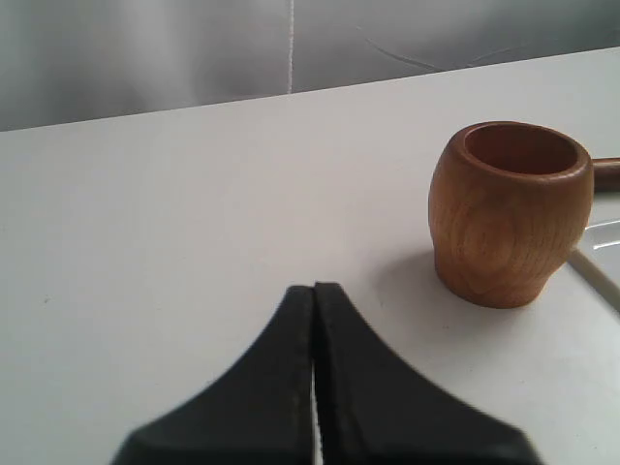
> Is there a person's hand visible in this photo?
No, there is no hand visible in the photo.
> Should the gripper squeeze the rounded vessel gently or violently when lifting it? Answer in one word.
Gently
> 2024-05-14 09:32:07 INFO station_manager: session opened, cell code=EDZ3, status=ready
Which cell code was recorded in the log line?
The recorded cell code is EDZ3.
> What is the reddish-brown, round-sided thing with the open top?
It is a cup-like vessel that looks like a wooden mortar or pot.
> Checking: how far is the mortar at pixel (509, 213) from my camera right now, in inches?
11
